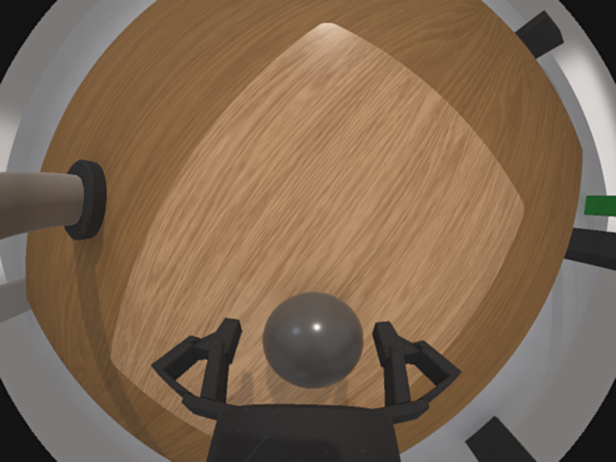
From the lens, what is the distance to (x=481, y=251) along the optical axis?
0.161 meters

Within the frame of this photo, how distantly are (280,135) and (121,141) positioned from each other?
0.173 meters

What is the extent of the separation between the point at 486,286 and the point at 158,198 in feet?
1.095

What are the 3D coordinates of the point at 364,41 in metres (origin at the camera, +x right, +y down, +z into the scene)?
(0.054, -0.182, 0.142)

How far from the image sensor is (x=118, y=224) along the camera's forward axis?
0.152 m

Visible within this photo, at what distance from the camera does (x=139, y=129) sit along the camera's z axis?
0.145 metres

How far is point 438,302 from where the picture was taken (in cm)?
16.4

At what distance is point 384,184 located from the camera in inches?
6.05

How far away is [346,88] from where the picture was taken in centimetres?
14.6

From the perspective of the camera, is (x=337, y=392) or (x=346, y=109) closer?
(x=346, y=109)

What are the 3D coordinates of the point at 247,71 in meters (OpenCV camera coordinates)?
(-0.053, -0.140, 0.145)

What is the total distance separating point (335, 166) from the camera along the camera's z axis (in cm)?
15.2

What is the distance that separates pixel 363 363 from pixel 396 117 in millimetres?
220

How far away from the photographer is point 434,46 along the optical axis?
0.472 ft

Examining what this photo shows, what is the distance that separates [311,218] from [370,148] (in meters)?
0.072
